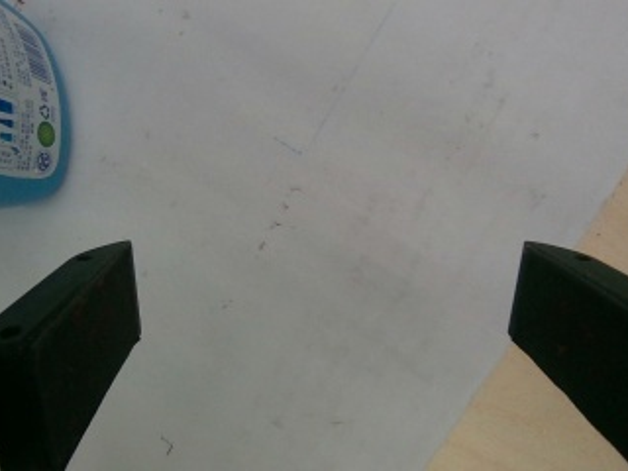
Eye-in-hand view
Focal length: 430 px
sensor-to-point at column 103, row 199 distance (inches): 8
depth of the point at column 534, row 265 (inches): 4
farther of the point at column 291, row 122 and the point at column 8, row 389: point at column 291, row 122
